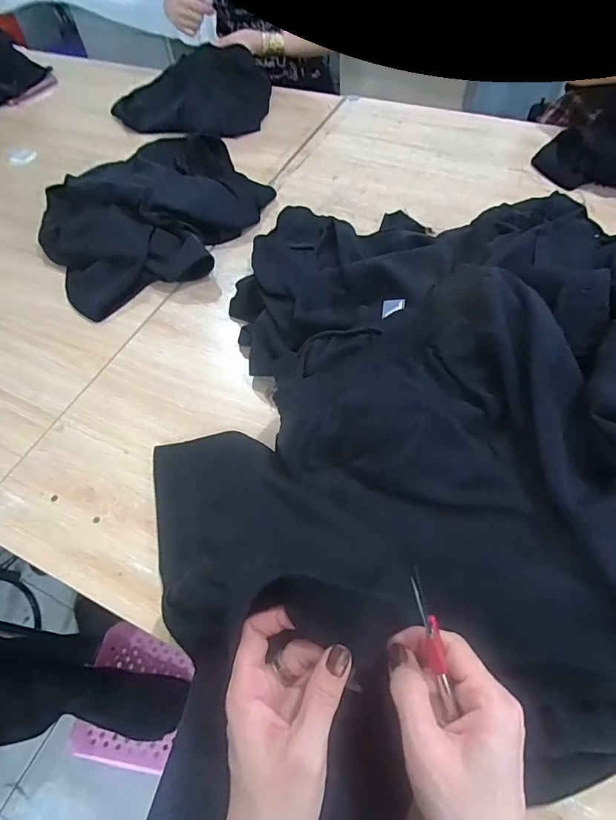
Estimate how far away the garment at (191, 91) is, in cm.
102.8
